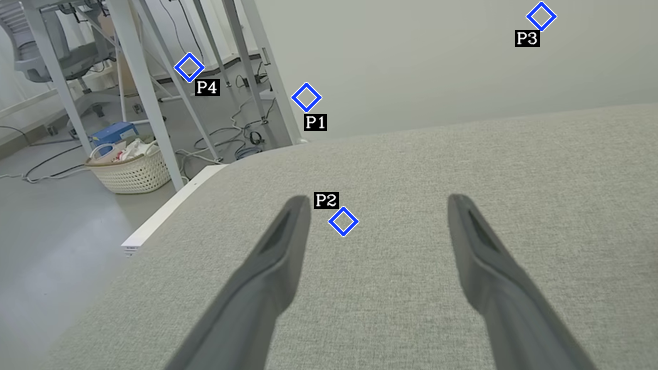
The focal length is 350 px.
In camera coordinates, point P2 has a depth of 32.4 centimetres.
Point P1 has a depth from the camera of 77.0 centimetres.
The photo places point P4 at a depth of 284.1 centimetres.
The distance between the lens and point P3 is 52.9 centimetres.
